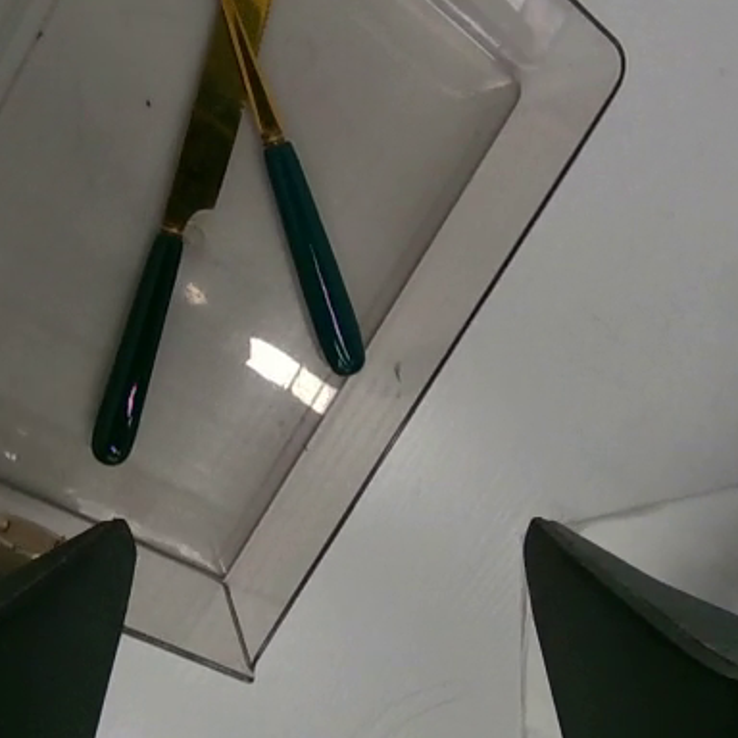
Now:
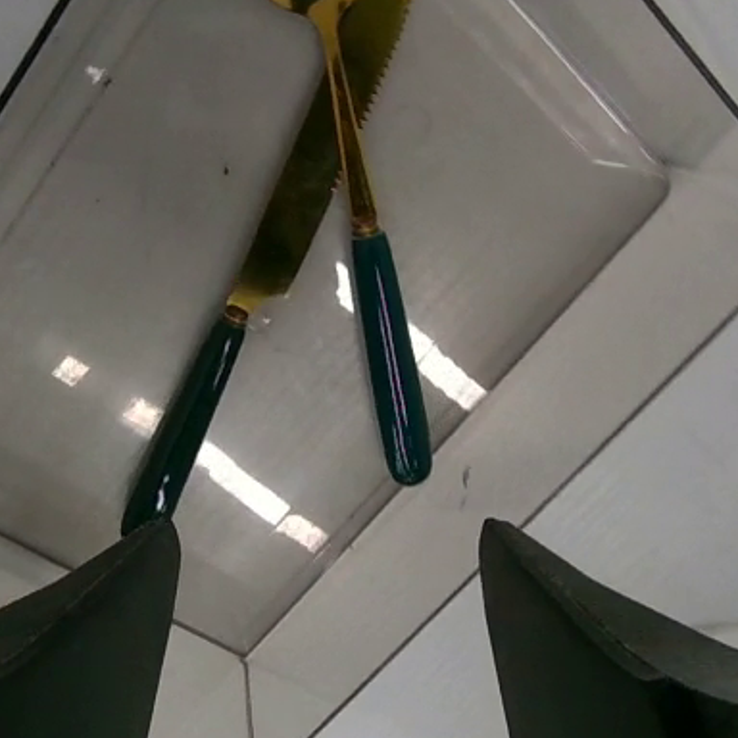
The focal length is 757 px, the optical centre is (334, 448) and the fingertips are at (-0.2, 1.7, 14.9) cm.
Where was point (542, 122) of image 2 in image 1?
[408, 43]
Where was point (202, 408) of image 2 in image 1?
[152, 322]
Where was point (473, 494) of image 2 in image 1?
[406, 386]
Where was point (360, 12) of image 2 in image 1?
out of view
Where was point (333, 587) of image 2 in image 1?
[295, 493]
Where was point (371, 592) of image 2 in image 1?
[332, 487]
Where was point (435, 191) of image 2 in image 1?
[328, 106]
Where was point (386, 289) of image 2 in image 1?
[300, 194]
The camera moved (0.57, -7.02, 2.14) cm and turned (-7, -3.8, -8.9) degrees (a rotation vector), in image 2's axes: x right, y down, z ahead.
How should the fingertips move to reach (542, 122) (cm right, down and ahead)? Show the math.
In image 1: (408, 43)
Lens distortion: small
Corrected for the turn = (408, 43) rotated by (7, 3.8, 8.9) degrees = (542, -68)
Shift in y = -68 - 122 = -190 px
Pixels from centre = -68 - 448 = -516 px
Depth = (focal length * move down - pixels from centre * move ahead) / shift = (757 * (-7.02) - (-516) * 2.14) / (-190) = (-5314.14 - (-1104.24)) / (-190) = -4209.9 / (-190) = 22.2 cm
Right of the camera: about 6.2 cm
Down from the camera: about -9.7 cm
Offset = (right, down, depth) - fingertips = (6.2, -9.7, 22.2) - (-0.2, 1.7, 14.9) = (6.4, -11.4, 7.3) cm
Between the fingers? no
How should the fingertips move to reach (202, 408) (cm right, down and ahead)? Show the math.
In image 1: (152, 322)
Lens distortion: small
Corrected for the turn = (152, 322) rotated by (7, 3.8, 8.9) degrees = (229, 204)
Shift in y = 204 - 408 = -204 px
Pixels from centre = 204 - 448 = -244 px
Depth = (focal length * move down - pixels from centre * move ahead) / shift = (757 * (-7.02) - (-244) * 2.14) / (-204) = (-5314.14 - (-522.16)) / (-204) = -4791.98 / (-204) = 23.5 cm
Right of the camera = (x - centre x) * depth / focal length = (202 - 334) * 23.5 / 757 = -4.1 cm
Down from the camera = (y - centre y) * depth / focal length = (408 - 448) * 23.5 / 757 = -1.2 cm
Offset = (right, down, depth) - fingertips = (-4.1, -1.2, 23.5) - (-0.2, 1.7, 14.9) = (-3.9, -2.9, 8.6) cm
Between the fingers? no
